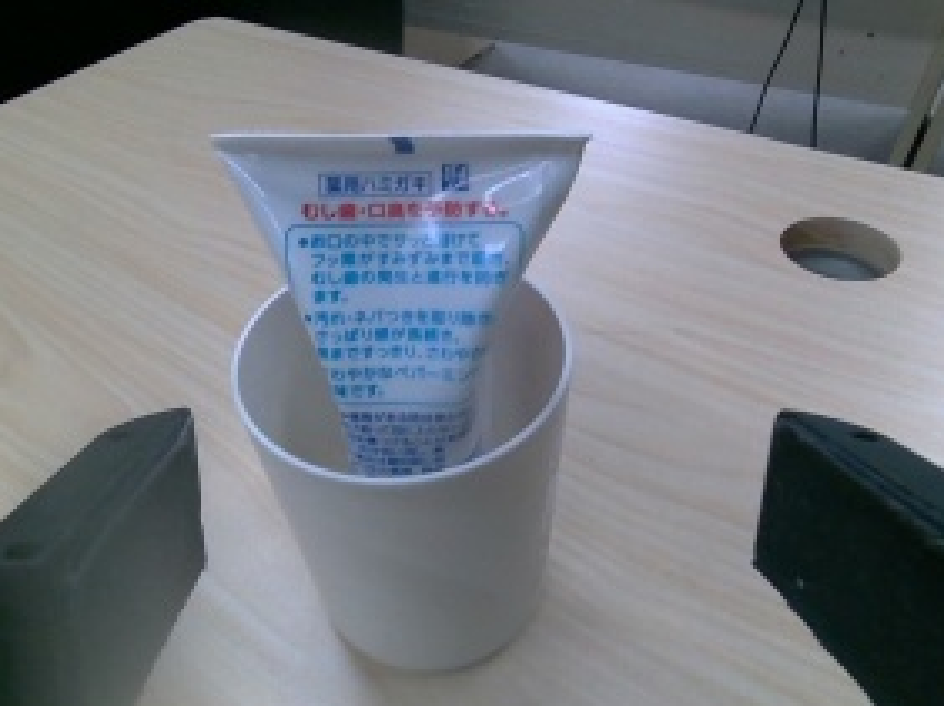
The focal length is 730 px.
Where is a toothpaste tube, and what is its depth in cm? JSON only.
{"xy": [406, 292], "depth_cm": 12.7}
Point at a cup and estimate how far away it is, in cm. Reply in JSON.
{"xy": [410, 503], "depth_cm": 14.0}
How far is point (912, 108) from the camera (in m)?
1.202
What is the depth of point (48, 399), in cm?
30.6
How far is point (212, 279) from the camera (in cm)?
35.6
